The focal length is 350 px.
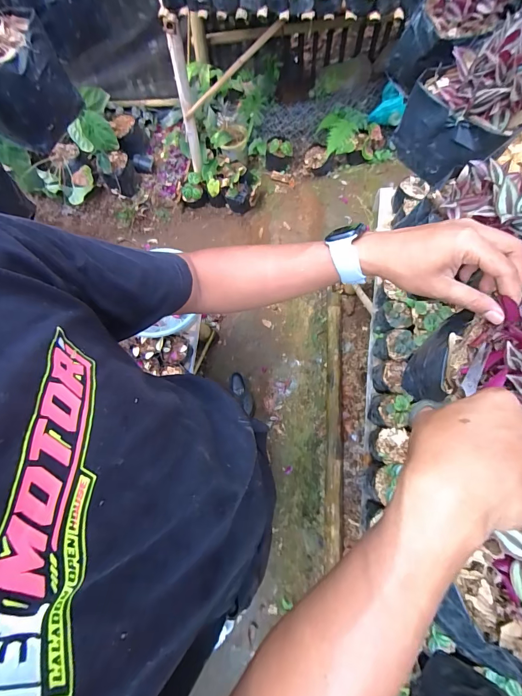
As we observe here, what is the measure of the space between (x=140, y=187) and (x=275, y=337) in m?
1.395

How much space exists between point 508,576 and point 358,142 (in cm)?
219.2

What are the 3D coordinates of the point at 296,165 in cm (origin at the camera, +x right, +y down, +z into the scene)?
(23.1, -119.7, 213.0)

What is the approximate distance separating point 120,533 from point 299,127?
238.4 centimetres

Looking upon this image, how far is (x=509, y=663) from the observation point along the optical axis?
0.324m

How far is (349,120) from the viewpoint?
192.5cm

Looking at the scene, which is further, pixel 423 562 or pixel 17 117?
pixel 17 117

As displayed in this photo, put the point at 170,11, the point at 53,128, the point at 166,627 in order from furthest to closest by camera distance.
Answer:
the point at 170,11, the point at 53,128, the point at 166,627

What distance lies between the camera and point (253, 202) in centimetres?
219.9

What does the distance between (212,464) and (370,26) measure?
2852 mm

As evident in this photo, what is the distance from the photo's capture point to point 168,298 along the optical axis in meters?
0.376

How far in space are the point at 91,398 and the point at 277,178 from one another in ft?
7.117

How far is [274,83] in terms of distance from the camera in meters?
1.986

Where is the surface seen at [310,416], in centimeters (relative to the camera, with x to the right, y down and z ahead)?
(24.1, 31.6, 174.3)

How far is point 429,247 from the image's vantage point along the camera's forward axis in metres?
0.323

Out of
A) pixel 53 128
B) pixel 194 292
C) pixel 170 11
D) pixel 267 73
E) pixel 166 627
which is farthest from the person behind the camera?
pixel 267 73

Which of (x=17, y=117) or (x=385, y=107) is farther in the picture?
(x=385, y=107)

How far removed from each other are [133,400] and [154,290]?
0.121m

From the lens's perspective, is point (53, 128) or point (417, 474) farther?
point (53, 128)

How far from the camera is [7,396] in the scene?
0.644 ft

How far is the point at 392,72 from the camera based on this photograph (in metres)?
0.627

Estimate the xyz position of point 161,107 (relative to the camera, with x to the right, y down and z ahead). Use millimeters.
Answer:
(-705, -1721, 2268)

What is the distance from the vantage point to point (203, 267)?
416 mm
